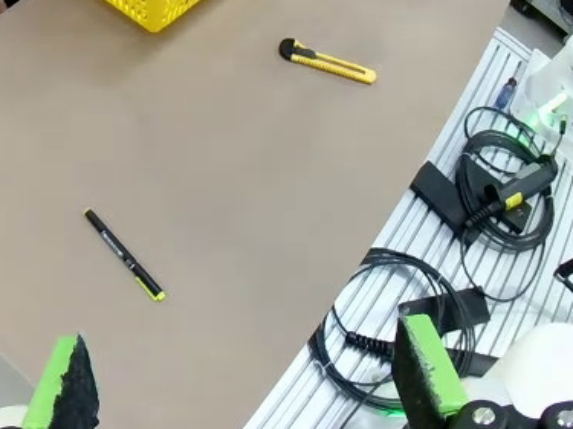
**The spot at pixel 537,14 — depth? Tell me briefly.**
244.6 cm.

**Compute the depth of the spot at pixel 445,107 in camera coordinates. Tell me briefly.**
Approximately 80.1 cm.

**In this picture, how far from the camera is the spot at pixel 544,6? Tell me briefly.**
I'd say 226.4 cm.

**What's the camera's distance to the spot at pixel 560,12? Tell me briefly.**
Somewhere near 227.2 cm.

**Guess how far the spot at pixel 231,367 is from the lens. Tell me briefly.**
57.9 cm from the camera.

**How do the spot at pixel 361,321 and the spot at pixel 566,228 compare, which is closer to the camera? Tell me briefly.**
the spot at pixel 361,321

